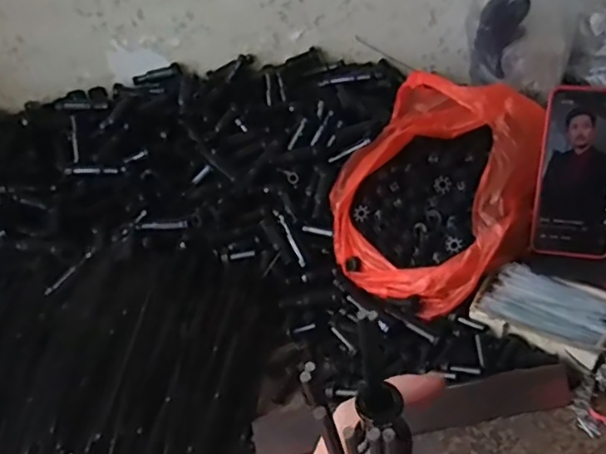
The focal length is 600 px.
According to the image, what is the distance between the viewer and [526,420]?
51.6 centimetres

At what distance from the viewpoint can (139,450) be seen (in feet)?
1.687

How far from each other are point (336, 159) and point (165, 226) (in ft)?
0.722

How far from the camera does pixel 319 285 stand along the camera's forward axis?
66.1cm

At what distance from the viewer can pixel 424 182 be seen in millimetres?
674

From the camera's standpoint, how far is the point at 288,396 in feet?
1.904

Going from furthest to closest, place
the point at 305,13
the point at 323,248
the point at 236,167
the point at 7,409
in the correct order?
the point at 305,13 > the point at 236,167 > the point at 323,248 > the point at 7,409

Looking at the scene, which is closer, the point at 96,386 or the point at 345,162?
the point at 96,386

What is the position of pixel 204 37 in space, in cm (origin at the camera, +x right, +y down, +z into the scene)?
(-13.4, -25.9, 85.9)

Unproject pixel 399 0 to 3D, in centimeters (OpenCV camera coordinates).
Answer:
(13.5, -31.1, 84.4)

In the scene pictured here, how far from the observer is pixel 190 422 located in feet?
1.729

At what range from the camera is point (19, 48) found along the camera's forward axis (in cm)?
84.6

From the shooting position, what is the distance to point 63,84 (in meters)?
0.867

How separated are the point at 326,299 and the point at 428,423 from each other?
0.589ft

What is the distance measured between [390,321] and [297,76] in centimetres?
40.4

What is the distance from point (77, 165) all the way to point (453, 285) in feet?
1.643

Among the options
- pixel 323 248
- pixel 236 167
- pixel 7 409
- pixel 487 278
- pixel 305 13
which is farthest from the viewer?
pixel 305 13

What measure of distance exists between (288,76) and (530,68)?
0.318 metres

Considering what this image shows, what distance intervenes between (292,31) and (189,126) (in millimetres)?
202

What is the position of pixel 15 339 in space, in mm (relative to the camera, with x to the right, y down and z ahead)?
(-293, 116, 626)

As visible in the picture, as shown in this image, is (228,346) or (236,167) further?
(236,167)

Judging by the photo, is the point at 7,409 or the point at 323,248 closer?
the point at 7,409

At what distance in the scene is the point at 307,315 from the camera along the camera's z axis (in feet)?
2.136
